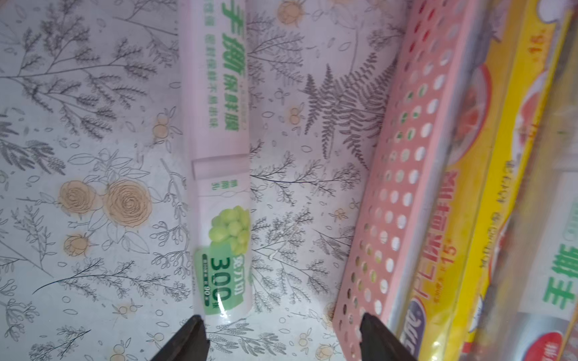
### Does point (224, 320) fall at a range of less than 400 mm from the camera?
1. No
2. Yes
2

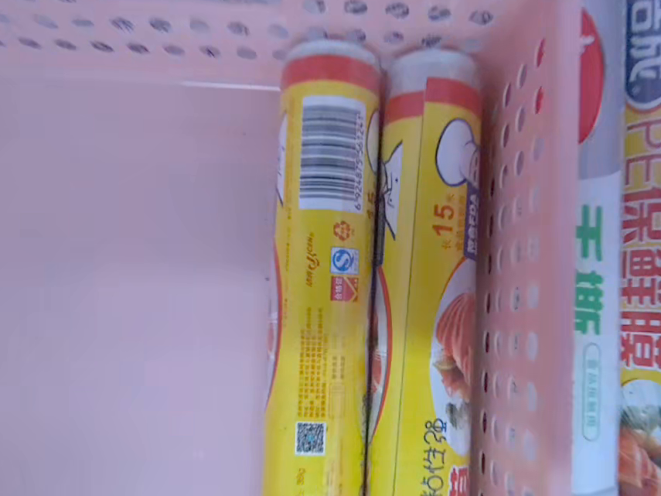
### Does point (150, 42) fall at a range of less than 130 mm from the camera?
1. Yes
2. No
2

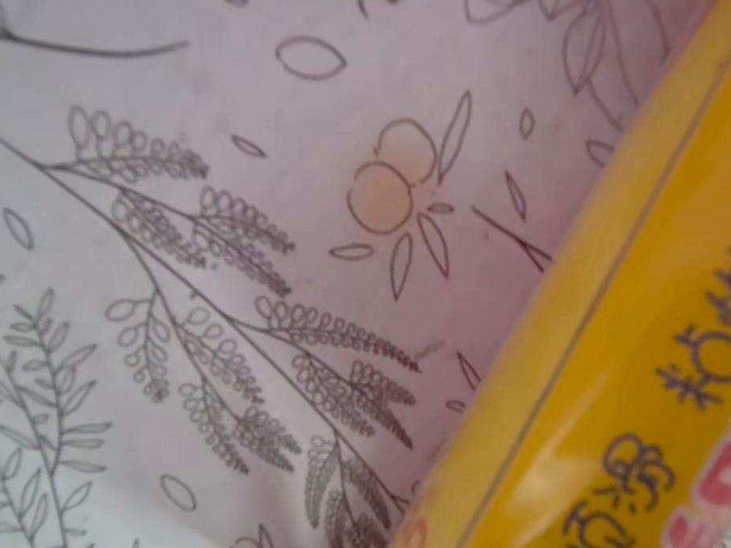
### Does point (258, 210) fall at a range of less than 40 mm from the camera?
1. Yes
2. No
2

